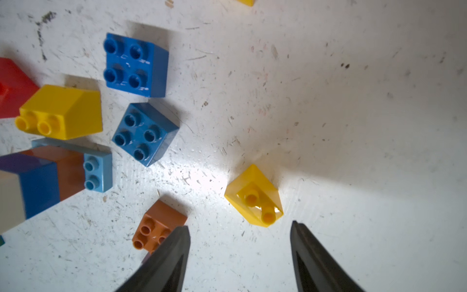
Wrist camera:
In image terms, is the blue square brick at <135, 73> left of the end effector? Answer in JSON.

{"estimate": true}

Which way, up or down in the wrist camera picture, should the jaws move so they point straight at the small yellow sloped plastic brick at <60, 114>? Answer in JSON.

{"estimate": "up"}

by how far is the blue square brick at <135, 73> above or below the gripper axis in the wrist cam image
I need it in m. Answer in JSON. Use signs: + is up.

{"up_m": 0.078}

Measured only along the gripper's pointing direction, how far away from the fingertips is the blue square brick at <135, 73> (m)? Answer in JSON.

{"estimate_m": 0.047}

Relative to where the hand is now, is the small yellow sloped plastic brick at <60, 114> left or right? Answer in JSON.

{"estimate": "left"}

If we only count the gripper's forward direction, how far is the small yellow sloped plastic brick at <60, 114> from the fingertips (m)? Answer in JSON.

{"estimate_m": 0.041}

